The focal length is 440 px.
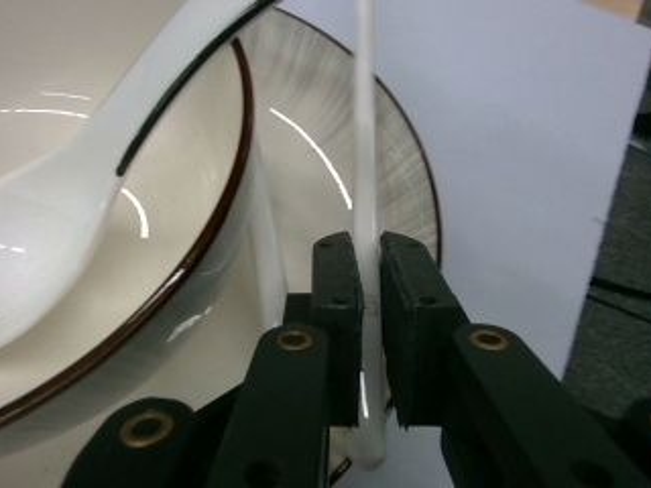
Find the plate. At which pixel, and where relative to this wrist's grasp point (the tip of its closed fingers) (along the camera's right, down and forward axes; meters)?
[397,165], offset (0.011, -0.031, 0.013)

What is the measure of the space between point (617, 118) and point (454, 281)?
0.11 meters

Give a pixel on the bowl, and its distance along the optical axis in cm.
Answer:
[206,245], 6.8 cm

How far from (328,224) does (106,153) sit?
71 millimetres

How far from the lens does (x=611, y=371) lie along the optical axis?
2.475 feet

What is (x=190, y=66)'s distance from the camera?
0.08 meters

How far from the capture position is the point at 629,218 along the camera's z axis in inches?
35.14

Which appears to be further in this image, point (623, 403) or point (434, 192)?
point (623, 403)

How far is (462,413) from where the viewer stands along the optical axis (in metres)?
0.07

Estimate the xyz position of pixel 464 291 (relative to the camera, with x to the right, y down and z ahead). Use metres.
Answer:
(0.045, 0.016, 0.143)

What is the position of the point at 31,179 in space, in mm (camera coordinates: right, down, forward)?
(-68, -15, 101)

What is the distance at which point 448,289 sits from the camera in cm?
8.0

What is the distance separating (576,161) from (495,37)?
7.0 centimetres

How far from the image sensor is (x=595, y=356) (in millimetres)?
763

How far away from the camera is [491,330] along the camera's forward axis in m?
0.07

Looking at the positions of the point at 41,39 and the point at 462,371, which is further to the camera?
the point at 41,39

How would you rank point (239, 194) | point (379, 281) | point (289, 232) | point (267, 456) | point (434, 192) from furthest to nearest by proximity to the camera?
point (289, 232)
point (434, 192)
point (379, 281)
point (239, 194)
point (267, 456)

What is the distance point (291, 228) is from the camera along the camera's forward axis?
0.14 meters
